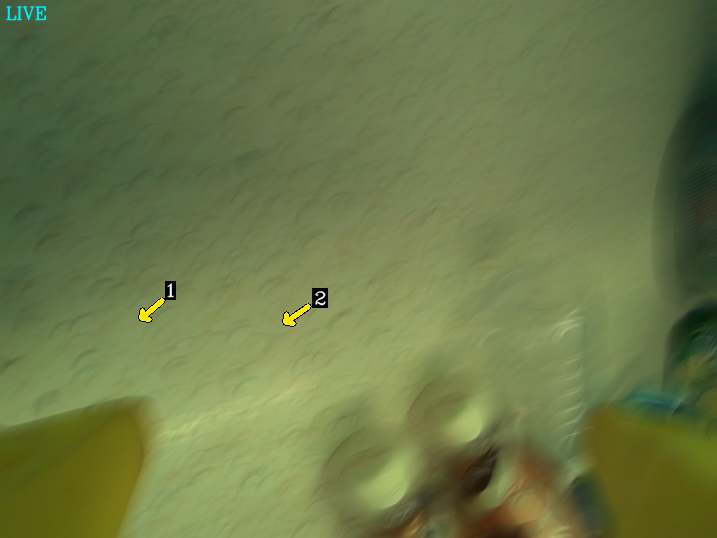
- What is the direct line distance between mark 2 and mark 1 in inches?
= 2.0
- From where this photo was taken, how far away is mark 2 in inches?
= 6.7
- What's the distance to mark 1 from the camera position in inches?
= 5.4
